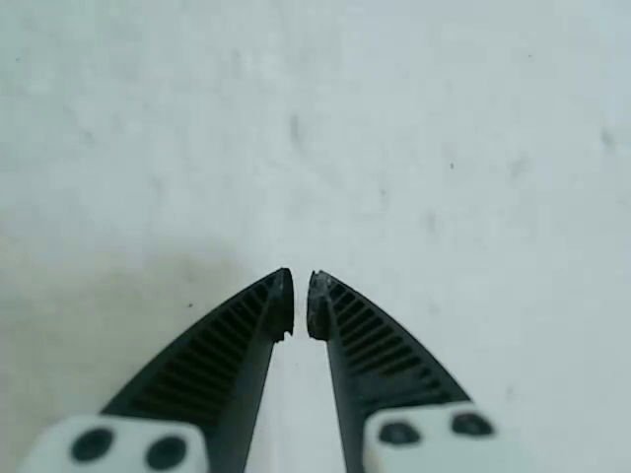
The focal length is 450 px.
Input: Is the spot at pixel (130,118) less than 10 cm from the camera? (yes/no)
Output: No.
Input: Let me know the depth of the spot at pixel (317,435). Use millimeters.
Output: 148 mm.
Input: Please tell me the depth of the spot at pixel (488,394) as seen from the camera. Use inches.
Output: 6.8 in.
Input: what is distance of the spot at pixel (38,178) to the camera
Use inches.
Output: 5.2 in.
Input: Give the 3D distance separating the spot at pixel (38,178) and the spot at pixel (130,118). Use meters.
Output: 0.032 m.
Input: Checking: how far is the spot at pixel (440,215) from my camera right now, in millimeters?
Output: 177 mm.
